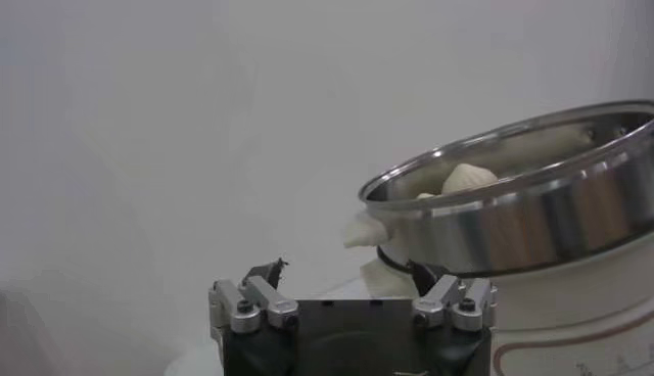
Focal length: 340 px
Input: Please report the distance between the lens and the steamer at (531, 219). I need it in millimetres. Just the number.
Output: 257
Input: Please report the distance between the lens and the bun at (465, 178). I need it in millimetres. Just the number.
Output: 431
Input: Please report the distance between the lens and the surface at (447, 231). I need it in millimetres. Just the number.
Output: 287
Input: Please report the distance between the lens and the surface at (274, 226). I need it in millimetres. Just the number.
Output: 666
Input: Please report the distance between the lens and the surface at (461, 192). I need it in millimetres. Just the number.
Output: 272
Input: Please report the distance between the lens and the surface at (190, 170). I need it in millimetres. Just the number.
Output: 620
